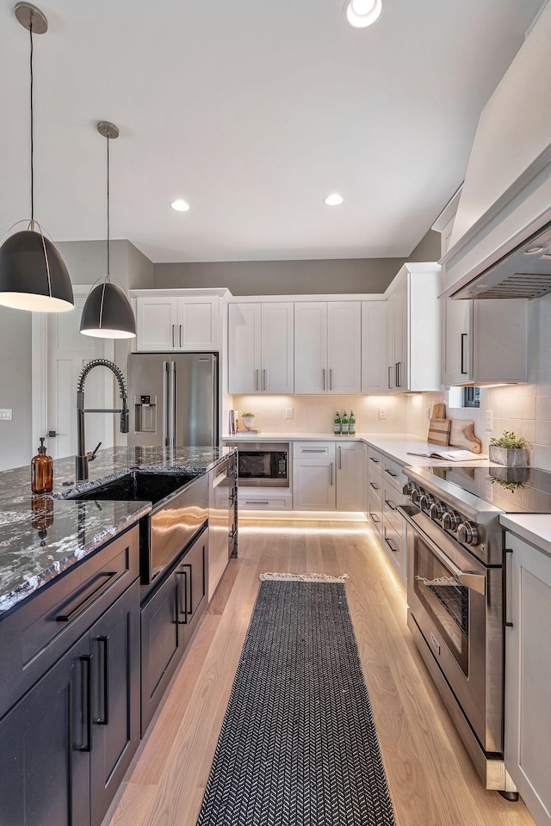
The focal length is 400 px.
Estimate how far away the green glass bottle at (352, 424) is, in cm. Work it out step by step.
Edges: (352, 410), (352, 435)
Physical size: about 28.2 cm
Size in pixels = 435 - 410 = 25 px
Distance from the camera = focal length * physical size / size in pixels = 400 * 28.2 / 25 = 451.2 cm
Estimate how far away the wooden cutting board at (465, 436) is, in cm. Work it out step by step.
Edges: (472, 420), (472, 452)
Physical size: about 23.9 cm
Size in pixels = 452 - 420 = 32 px
Distance from the camera = focal length * physical size / size in pixels = 400 * 23.9 / 32 = 298.8 cm
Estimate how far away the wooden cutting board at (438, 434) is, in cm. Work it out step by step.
Edges: (438, 418), (438, 445)
Physical size: about 22.8 cm
Size in pixels = 445 - 418 = 27 px
Distance from the camera = focal length * physical size / size in pixels = 400 * 22.8 / 27 = 337.8 cm
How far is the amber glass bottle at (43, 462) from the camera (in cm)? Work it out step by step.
Edges: (42, 437), (42, 494)
Physical size: about 21.0 cm
Size in pixels = 494 - 437 = 57 px
Distance from the camera = focal length * physical size / size in pixels = 400 * 21.0 / 57 = 147.4 cm
